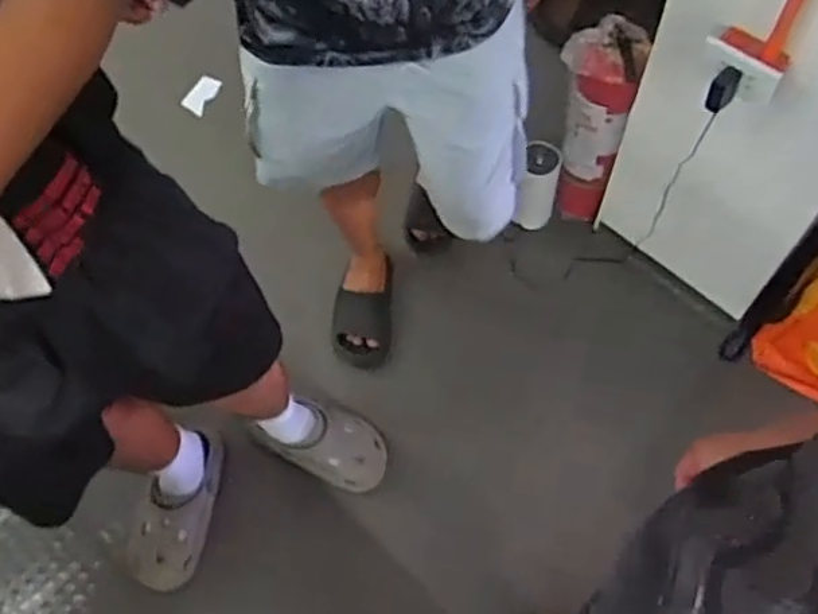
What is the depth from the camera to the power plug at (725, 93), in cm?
110.3
